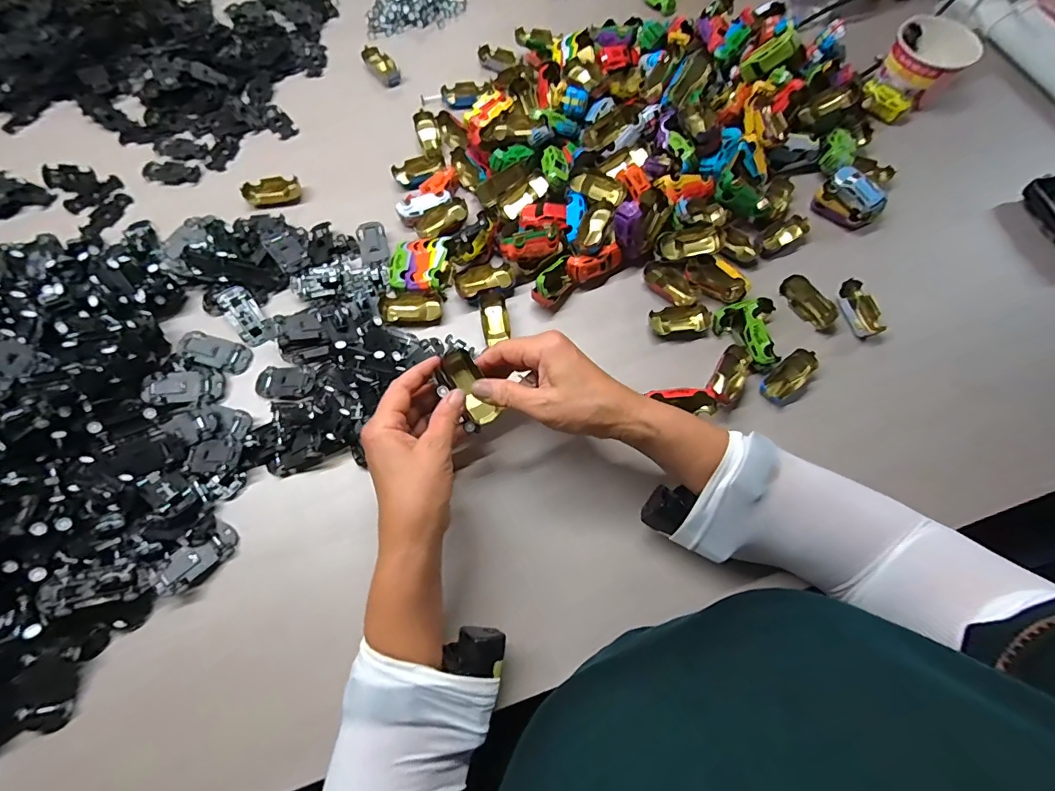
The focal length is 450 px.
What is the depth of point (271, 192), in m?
0.53
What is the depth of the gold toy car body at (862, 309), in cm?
47.9
